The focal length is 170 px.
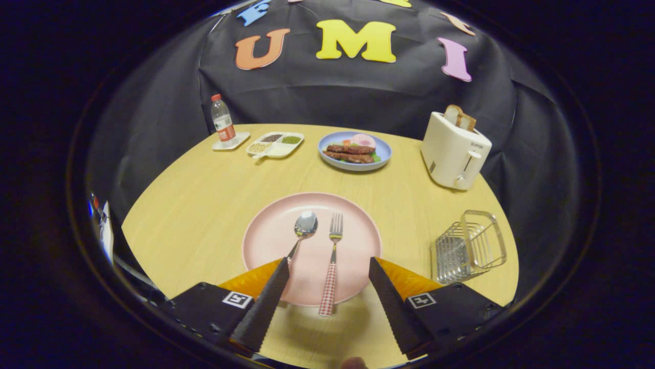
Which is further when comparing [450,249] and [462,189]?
[462,189]

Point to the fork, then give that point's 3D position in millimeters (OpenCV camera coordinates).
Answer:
(332,259), at (1, 114, 209)

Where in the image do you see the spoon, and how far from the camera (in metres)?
[303, 229], 0.240 metres

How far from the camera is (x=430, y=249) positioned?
0.726ft

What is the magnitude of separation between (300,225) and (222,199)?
0.657 ft

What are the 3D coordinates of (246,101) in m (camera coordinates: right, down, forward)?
(-0.445, -0.508, 0.654)

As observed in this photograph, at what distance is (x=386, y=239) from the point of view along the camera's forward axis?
24.7cm

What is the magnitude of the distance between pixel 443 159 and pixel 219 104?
65.8 centimetres

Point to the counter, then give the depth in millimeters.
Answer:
(204, 205), 282 millimeters

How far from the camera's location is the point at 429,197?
0.326 meters

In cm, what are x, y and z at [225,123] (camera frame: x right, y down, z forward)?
(-34.2, -23.4, 40.7)

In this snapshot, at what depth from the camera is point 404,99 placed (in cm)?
55.5

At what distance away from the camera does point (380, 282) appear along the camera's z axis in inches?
4.19

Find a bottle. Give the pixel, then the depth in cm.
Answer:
(223, 120), 39.5 cm

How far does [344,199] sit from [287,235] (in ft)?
0.375

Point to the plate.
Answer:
[271,241]

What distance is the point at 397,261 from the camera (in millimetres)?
211

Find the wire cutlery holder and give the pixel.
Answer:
(470, 246)

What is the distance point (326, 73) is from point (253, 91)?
0.378 m

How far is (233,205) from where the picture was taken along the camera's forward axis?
0.949ft

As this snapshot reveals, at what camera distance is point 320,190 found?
0.335m

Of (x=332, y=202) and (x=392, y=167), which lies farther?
(x=392, y=167)

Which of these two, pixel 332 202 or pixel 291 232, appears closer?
pixel 291 232
